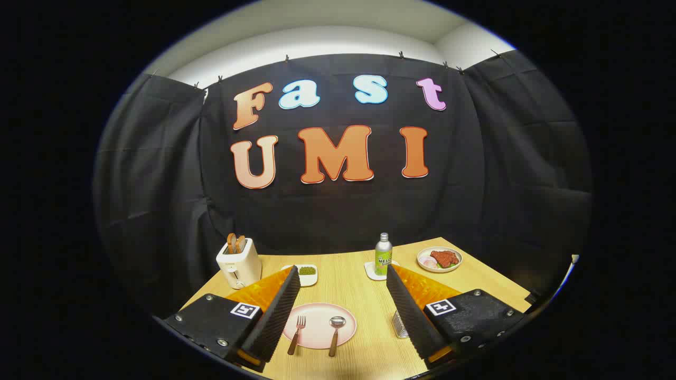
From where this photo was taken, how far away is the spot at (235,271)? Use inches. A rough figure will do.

18

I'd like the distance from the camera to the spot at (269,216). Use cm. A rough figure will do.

87

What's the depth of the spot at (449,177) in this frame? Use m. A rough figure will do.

0.83

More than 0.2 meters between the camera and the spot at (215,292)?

Yes.

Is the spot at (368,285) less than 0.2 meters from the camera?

No.

